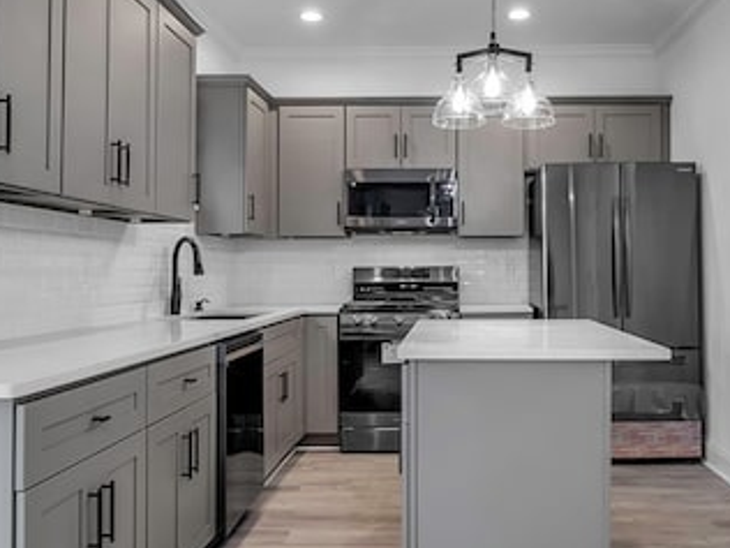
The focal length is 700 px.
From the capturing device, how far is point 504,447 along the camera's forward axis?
2.12m

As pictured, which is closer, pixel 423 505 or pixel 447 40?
pixel 423 505

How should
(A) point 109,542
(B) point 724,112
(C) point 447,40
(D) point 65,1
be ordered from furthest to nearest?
1. (C) point 447,40
2. (B) point 724,112
3. (D) point 65,1
4. (A) point 109,542

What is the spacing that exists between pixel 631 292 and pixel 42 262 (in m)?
3.09

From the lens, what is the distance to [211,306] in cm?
461

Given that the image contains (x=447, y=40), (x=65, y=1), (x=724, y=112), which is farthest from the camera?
(x=447, y=40)

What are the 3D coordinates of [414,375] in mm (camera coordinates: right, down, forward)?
(162, 317, 2161)

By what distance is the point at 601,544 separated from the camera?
2.08 m

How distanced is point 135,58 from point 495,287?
3051 mm

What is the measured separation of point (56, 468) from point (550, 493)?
1.37 metres

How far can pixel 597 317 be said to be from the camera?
4.06 m

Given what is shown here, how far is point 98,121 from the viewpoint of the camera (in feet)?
8.35

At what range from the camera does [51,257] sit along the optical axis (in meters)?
2.83

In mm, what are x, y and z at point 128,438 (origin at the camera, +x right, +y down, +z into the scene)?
(-677, 477, 2094)

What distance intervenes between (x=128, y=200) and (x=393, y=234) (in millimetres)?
2552

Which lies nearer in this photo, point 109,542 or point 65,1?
point 109,542

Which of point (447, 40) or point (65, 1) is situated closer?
point (65, 1)

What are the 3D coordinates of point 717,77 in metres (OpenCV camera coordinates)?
(2.01, -1.12, 3.79)

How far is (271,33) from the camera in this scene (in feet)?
15.6

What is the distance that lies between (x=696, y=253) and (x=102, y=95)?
3319 mm

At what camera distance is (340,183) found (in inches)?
193

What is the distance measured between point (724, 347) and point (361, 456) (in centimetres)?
226

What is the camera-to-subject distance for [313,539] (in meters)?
3.02
